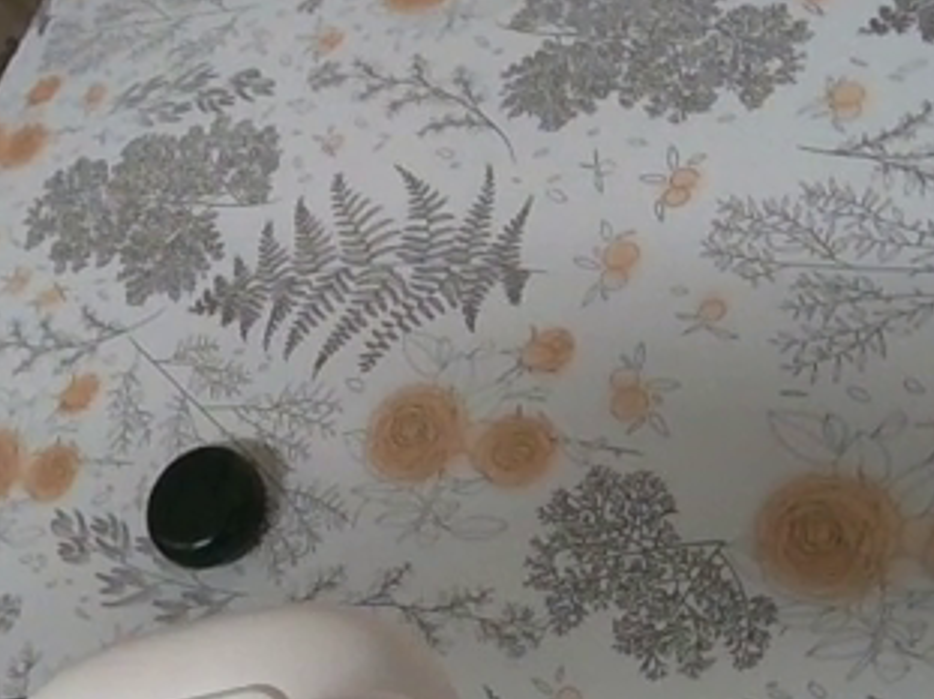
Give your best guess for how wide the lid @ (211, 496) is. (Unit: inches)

1.9 in.

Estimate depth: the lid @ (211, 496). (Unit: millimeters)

447 mm.

